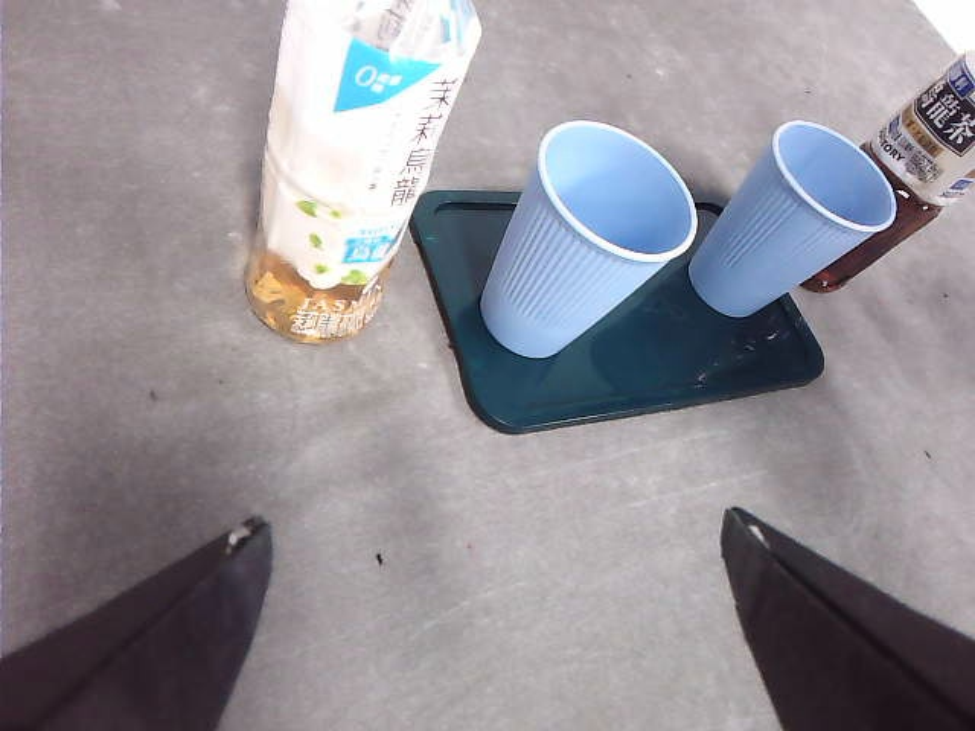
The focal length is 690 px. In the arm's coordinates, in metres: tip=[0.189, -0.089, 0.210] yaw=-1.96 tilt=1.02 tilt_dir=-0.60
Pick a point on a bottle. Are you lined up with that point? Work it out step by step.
Bottle: at (922, 148)
Spot straight below the gripper: (341, 719)
Offset right in the picture ≈ 0.291 m
Offset up in the picture ≈ 0.308 m
Picture right, in the arm's axes = (cos(yaw), sin(yaw)) = (cos(-1.96), sin(-1.96)) = (-0.379, -0.925)
Picture up, in the arm's axes = (-sin(yaw), cos(yaw)) = (0.925, -0.379)
Move = offset right × picture right + offset up × picture up = 0.291 × (-0.379, -0.925) + 0.308 × (0.925, -0.379) = (0.175, -0.386) m
New position = tip + move = (0.189, -0.089) + (0.175, -0.386) = (0.364, -0.475) m
Length of the move = √(0.175² + (-0.386)²) = 0.424 m
Lined up (within 0.02 m)? 0.424 ≥ 0.02, so no
